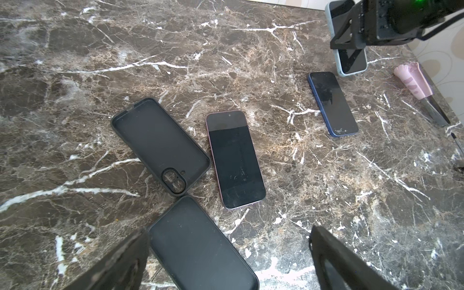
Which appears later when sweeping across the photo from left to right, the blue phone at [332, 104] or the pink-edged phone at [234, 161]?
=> The blue phone.
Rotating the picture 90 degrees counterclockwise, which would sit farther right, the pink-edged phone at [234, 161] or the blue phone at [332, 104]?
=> The pink-edged phone.
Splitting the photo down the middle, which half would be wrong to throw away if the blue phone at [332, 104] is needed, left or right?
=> Right.
